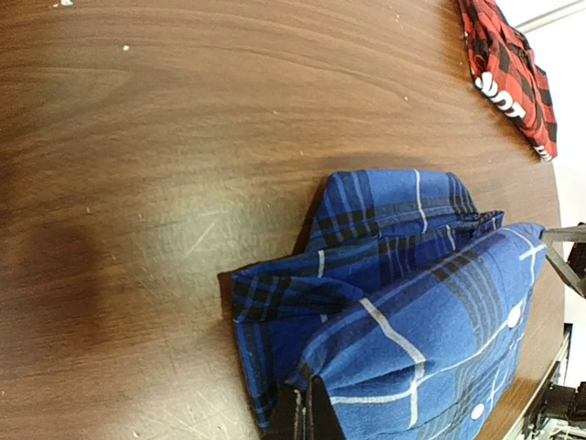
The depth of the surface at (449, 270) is 14.0 cm.
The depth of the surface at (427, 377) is 11.7 cm.
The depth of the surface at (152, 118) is 13.5 cm.
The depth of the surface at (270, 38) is 17.1 cm.
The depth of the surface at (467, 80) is 29.8 cm.
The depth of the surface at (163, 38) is 13.7 cm.
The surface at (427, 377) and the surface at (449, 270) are 5.3 cm apart.
